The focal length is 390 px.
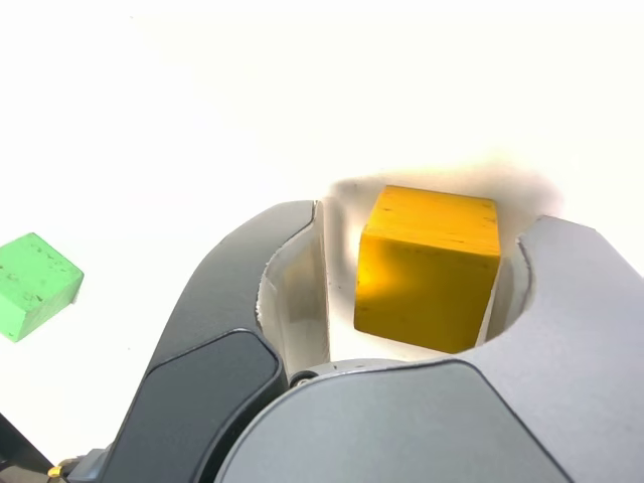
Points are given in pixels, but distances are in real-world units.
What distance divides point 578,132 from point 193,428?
5.29 inches

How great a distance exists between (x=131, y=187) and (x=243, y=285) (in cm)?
14.0

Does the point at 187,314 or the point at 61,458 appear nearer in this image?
the point at 187,314

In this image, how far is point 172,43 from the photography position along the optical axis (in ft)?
0.50

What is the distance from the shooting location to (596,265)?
0.259ft

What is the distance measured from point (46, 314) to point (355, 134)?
0.22 meters

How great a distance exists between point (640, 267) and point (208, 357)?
5.80 inches

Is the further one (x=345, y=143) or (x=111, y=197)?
(x=111, y=197)

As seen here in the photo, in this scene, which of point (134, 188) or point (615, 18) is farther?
point (134, 188)

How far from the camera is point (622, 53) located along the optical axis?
11.0 centimetres

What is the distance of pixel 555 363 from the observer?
0.06 meters

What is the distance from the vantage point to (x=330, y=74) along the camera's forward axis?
0.14 metres

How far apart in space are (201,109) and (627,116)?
0.15 m

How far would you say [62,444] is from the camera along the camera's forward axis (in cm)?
39.7

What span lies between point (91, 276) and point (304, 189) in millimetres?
162

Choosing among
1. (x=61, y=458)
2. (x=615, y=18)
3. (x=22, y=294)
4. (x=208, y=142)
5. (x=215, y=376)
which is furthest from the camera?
(x=61, y=458)

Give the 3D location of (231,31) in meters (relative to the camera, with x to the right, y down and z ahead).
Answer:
(-0.032, -0.076, 0.141)

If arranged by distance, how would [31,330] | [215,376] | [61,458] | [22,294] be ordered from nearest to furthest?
1. [215,376]
2. [22,294]
3. [31,330]
4. [61,458]

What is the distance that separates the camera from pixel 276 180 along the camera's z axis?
166 mm

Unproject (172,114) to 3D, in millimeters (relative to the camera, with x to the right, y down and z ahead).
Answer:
(-62, -54, 166)

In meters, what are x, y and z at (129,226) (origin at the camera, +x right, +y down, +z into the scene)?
(-0.101, -0.008, 0.209)

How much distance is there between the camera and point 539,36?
114mm

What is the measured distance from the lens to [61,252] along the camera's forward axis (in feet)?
0.78
